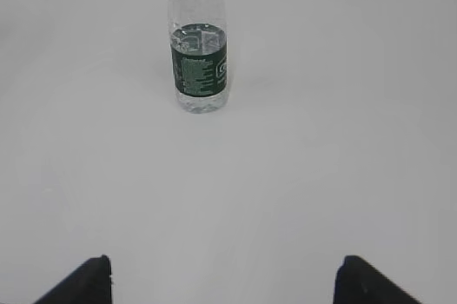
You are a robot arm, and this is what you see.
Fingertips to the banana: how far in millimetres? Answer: This photo doesn't show any banana.
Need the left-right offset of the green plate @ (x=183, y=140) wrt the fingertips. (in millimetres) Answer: There isn't a green plate in this view.
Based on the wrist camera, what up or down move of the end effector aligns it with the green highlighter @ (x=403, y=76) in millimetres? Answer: This photo doesn't show any green highlighter.
